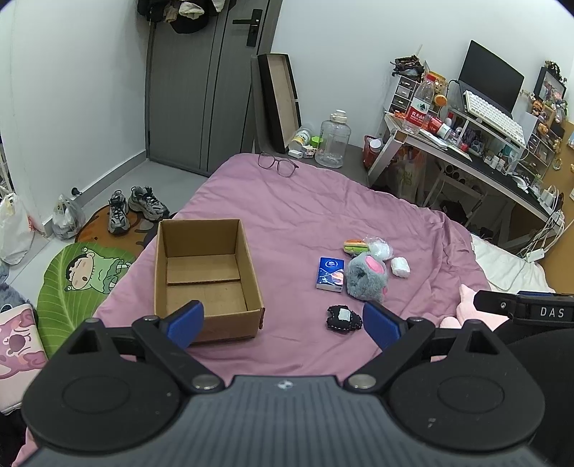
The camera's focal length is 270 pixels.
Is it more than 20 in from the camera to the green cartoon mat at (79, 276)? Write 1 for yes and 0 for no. 1
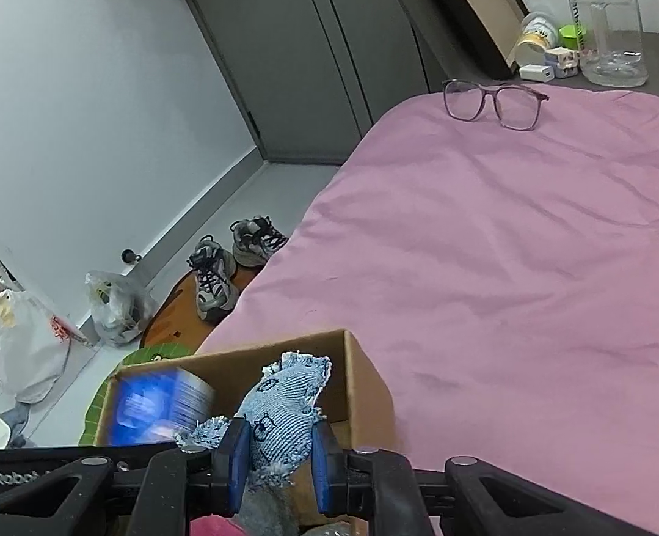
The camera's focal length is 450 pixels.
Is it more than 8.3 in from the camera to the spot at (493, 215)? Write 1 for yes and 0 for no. 1
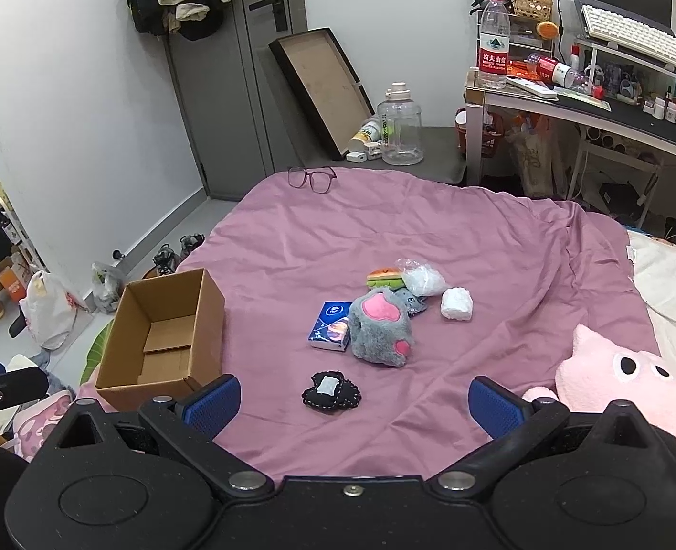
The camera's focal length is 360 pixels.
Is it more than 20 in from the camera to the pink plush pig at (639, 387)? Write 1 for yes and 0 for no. 0
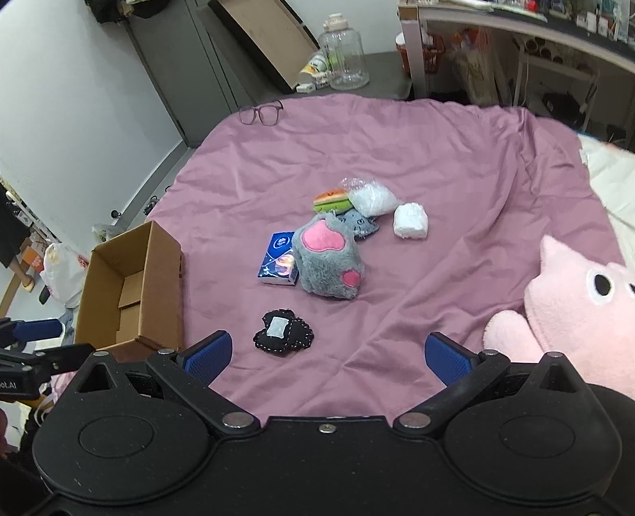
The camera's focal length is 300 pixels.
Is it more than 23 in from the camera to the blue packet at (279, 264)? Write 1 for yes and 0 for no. 0
